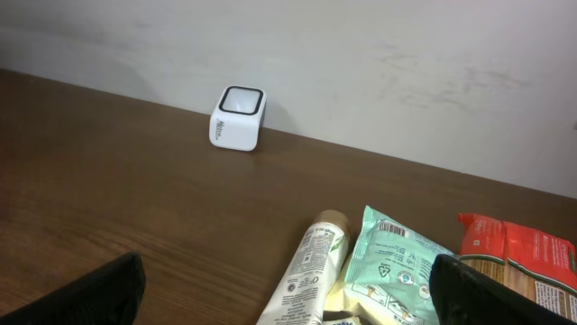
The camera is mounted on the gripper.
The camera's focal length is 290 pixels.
Am I to the right of the green packet @ (x=395, y=254), meaning I should slide left? No
alignment move for the tube @ (x=293, y=308)? Right 6mm, then down 139mm
Checking: how far is the green packet @ (x=395, y=254) from my camera right now? 252mm
What's the remaining forward stroke to the tube @ (x=293, y=308)? 97mm
